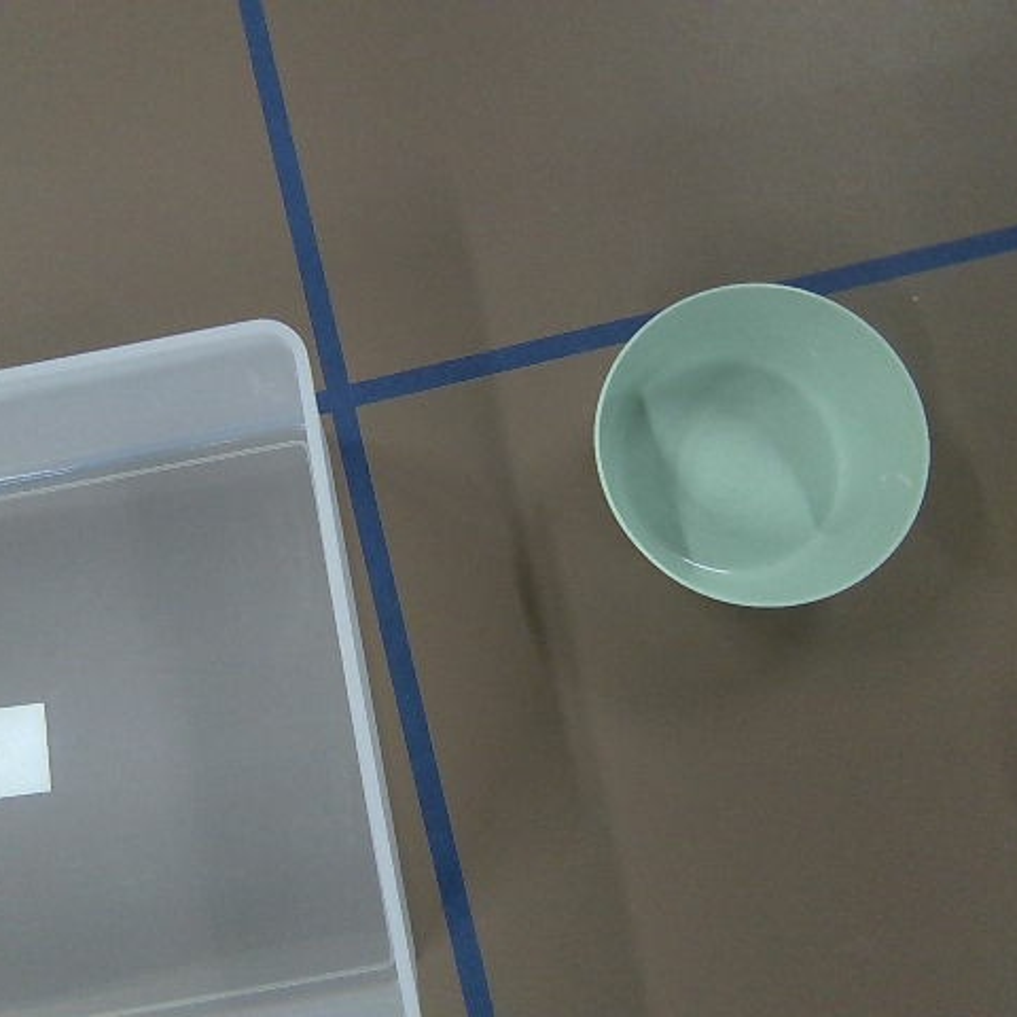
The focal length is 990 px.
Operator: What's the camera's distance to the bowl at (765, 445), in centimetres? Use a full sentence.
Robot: The range from the camera to the bowl at (765, 445) is 40.3 cm.
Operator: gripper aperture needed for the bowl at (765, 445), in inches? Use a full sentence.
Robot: The width across the bowl at (765, 445) works out to 4.7 in.
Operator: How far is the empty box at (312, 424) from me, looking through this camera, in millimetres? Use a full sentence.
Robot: The distance from the camera to the empty box at (312, 424) is 314 mm.
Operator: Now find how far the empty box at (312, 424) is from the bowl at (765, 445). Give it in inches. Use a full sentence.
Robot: Measured point to point, the bowl at (765, 445) and the empty box at (312, 424) are 7.7 in apart.
